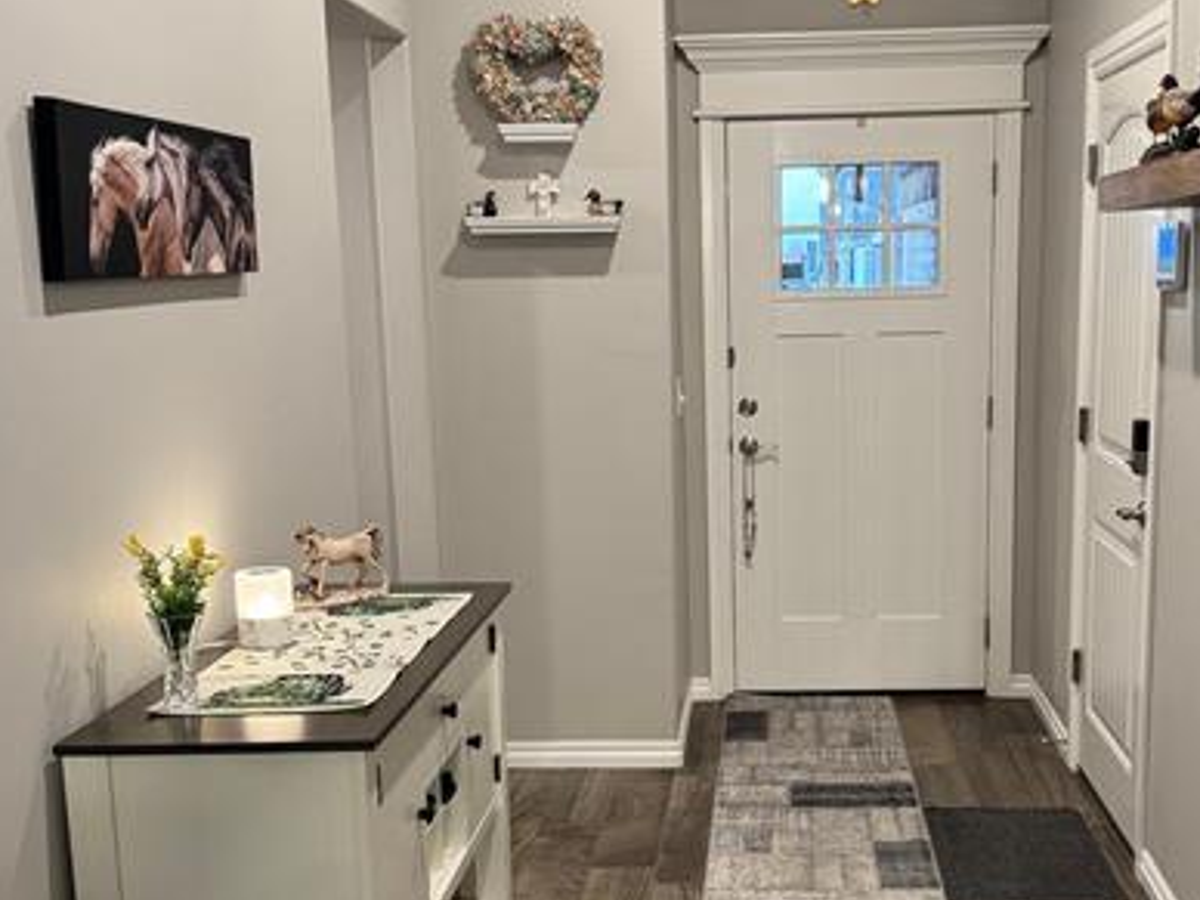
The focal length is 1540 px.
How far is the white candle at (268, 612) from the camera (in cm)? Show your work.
Edges: (263, 566), (263, 649)
True size: about 14.1 cm
Size in the image = 649 - 566 = 83 px
Depth = focal length * true size / size in the image = 1540 * 14.1 / 83 = 261.6 cm
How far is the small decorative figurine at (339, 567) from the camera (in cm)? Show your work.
Edges: (294, 573), (386, 573)
True size: about 17.8 cm
Size in the image = 386 - 294 = 92 px
Depth = focal length * true size / size in the image = 1540 * 17.8 / 92 = 298.0 cm
